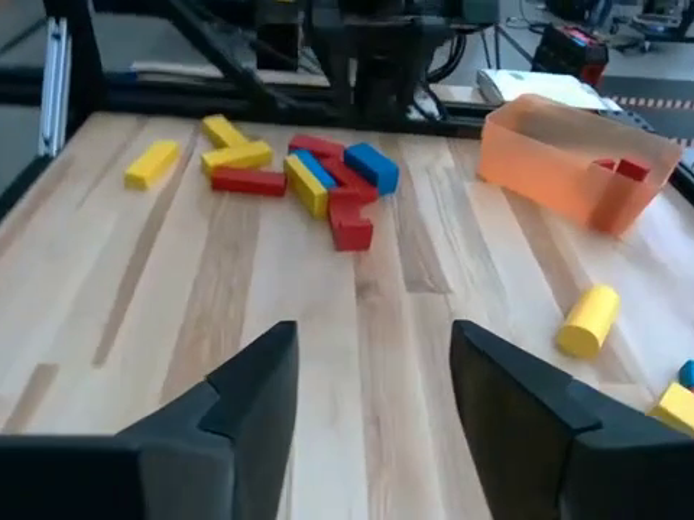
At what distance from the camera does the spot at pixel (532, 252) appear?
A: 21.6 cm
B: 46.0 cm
B
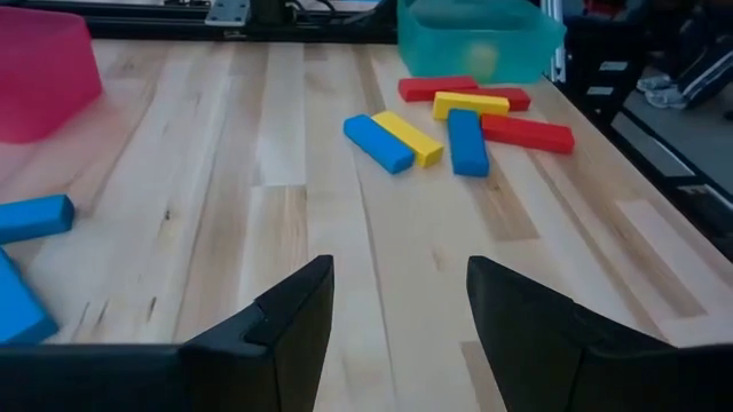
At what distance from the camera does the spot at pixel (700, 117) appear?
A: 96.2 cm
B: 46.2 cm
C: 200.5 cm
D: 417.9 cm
C
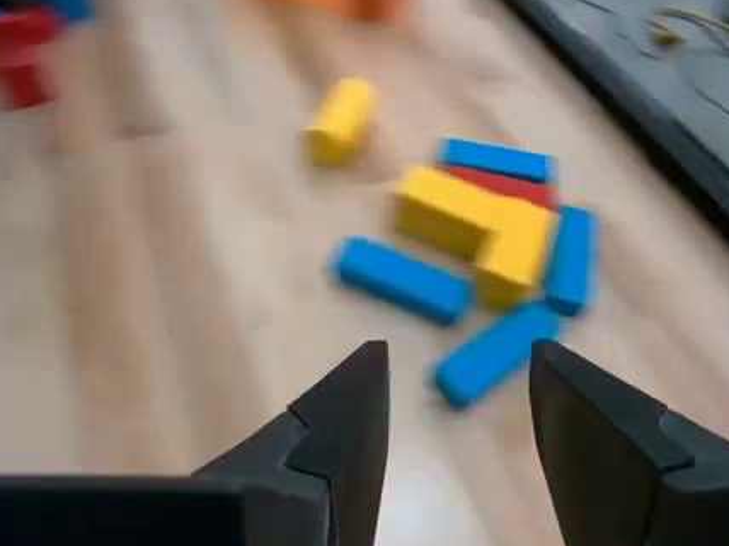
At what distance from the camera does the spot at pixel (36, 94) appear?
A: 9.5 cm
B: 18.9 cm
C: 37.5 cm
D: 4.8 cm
C
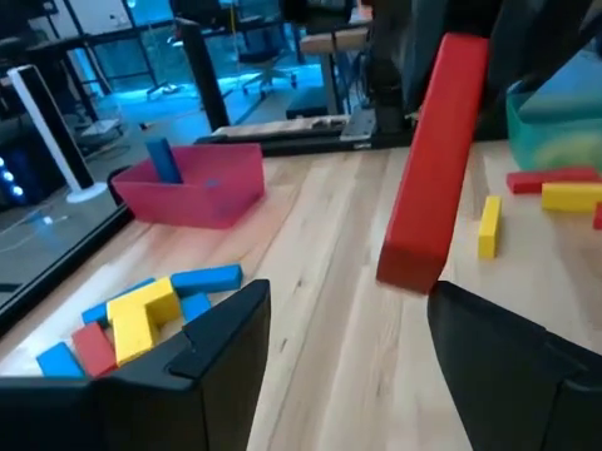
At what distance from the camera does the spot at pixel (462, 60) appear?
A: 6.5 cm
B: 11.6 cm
B
